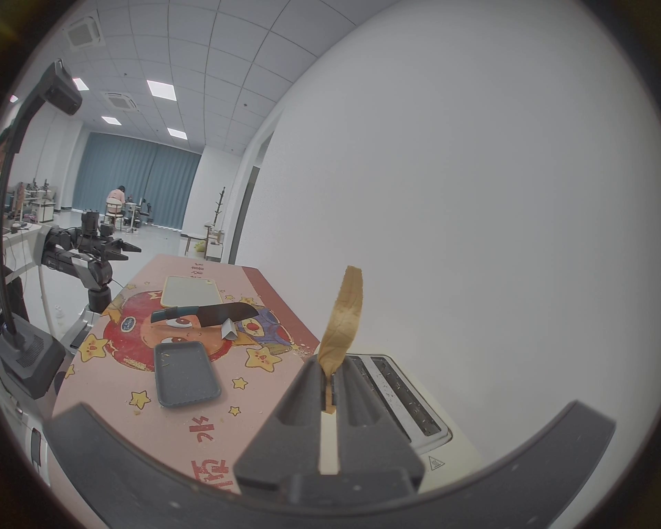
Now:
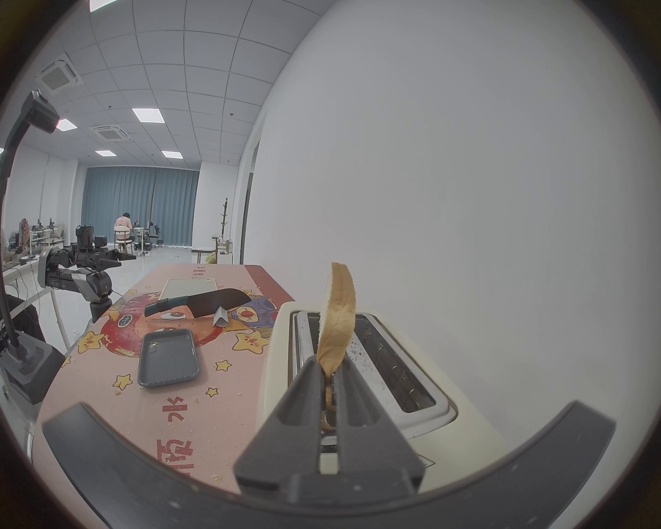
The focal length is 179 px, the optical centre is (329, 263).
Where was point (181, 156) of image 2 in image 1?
[185, 137]
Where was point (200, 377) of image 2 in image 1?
[220, 396]
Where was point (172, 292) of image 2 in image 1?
[175, 294]
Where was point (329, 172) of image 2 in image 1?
[350, 201]
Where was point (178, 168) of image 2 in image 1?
[181, 148]
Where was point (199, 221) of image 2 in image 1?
[193, 206]
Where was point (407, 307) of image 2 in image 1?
[410, 346]
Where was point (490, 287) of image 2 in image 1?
[480, 343]
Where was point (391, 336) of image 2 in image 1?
[405, 377]
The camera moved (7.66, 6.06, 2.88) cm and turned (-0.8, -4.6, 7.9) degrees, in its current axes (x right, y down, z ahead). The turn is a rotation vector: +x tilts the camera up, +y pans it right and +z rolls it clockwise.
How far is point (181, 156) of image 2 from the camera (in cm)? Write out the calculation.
In image 1: (185, 137)
Lens distortion: too large to triangulate
Estimated depth ≈ 348.4 cm
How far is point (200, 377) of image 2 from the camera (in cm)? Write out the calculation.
In image 1: (220, 396)
Lens distortion: too large to triangulate
Estimated depth ≈ 22.4 cm
